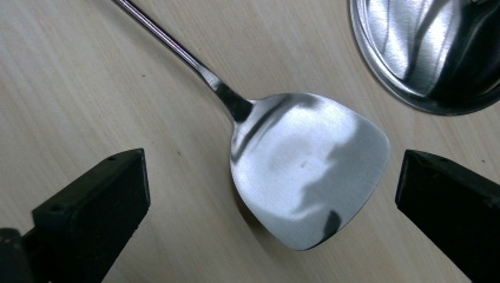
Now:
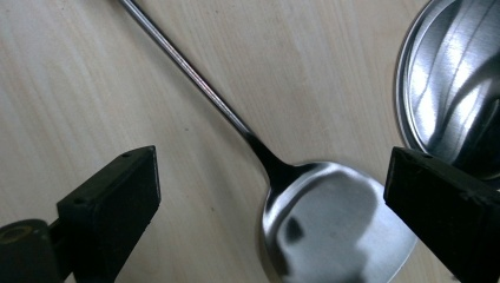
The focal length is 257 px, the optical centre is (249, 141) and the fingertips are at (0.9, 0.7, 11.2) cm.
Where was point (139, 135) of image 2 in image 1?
[98, 85]
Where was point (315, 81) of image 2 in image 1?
[266, 16]
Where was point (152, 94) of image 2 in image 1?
[106, 45]
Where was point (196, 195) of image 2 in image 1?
[160, 139]
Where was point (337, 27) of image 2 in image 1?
out of view
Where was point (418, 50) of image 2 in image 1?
out of view
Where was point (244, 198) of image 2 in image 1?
[210, 139]
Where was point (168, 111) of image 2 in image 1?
[123, 60]
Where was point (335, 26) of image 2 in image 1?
out of view
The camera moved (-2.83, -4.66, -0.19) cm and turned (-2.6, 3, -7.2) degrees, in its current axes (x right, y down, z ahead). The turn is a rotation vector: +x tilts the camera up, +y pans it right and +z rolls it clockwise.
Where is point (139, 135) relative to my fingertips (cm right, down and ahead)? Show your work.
Match in image 1: (98, 85)
Lens distortion: small
Without the rotation = (98, 85) rotated by (2.6, -3, 7.2) degrees = (87, 50)
Parallax in y = 50 − 135 = -85 px
Pixels from centre = 50 − 141 = -91 px
Depth = (focal length × move down − pixels from centre × move ahead) ÷ parallax = (257 × (-4.66) − (-91) × (-0.19)) ÷ (-85) = (-1197.62 − 17.29) ÷ (-85) = -1214.91 ÷ (-85) = 14.3 cm
Right of the camera = (x − centre x) × depth ÷ focal length = (139 − 249) × 14.3 ÷ 257 = -6.1 cm
Down from the camera = (y − centre y) × depth ÷ focal length = (135 − 141) × 14.3 ÷ 257 = -0.3 cm
Offset = (right, down, depth) − fingertips = (-6.1, -0.3, 14.3) − (0.9, 0.7, 11.2) = (-7.0, -1.0, 3.1) cm
Between the fingers? no
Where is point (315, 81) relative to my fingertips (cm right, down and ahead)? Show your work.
Match in image 1: (266, 16)
Lens distortion: small
Without the rotation = (266, 16) rotated by (2.6, -3, 7.2) degrees = (269, 4)
Parallax in y = 4 − 81 = -77 px
Pixels from centre = 4 − 141 = -137 px
Depth = (focal length × move down − pixels from centre × move ahead) ÷ parallax = (257 × (-4.66) − (-137) × (-0.19)) ÷ (-77) = (-1197.62 − 26.03) ÷ (-77) = -1223.65 ÷ (-77) = 15.9 cm
Right of the camera = (x − centre x) × depth ÷ focal length = (315 − 249) × 15.9 ÷ 257 = 4.1 cm
Down from the camera = (y − centre y) × depth ÷ focal length = (81 − 141) × 15.9 ÷ 257 = -3.7 cm
Offset = (right, down, depth) − fingertips = (4.1, -3.7, 15.9) − (0.9, 0.7, 11.2) = (3.2, -4.4, 4.7) cm
Between the fingers? no
